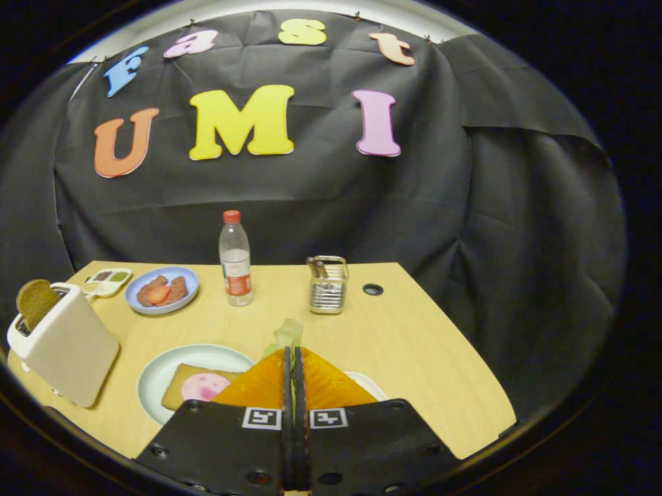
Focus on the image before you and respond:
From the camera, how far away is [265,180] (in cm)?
67.4

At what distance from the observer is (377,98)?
62.1 cm

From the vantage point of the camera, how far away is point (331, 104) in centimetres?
61.5

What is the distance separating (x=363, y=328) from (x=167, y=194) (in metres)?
0.759

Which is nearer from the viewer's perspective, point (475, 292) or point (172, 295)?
point (172, 295)

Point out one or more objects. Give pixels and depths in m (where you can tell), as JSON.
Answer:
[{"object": "leafy greens", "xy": [287, 333]}, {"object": "pale green plate", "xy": [163, 368], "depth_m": 0.220}, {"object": "white toaster", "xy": [63, 344]}, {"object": "pink round slice", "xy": [205, 387], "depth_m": 0.190}]

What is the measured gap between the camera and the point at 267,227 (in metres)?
0.736

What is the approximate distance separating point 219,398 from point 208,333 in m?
0.353

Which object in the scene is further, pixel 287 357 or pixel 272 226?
pixel 272 226

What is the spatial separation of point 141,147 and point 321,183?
0.691 m

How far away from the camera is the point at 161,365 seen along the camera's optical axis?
0.728ft

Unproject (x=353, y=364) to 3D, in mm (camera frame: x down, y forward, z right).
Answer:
(225, 328, 45)

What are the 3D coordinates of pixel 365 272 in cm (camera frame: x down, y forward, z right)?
(8.3, 65.6, 10.3)

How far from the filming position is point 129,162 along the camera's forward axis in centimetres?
48.2

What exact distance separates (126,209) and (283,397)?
893 mm

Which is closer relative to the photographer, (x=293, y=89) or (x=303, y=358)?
(x=303, y=358)

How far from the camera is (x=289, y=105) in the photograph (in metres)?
0.587

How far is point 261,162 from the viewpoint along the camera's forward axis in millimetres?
648
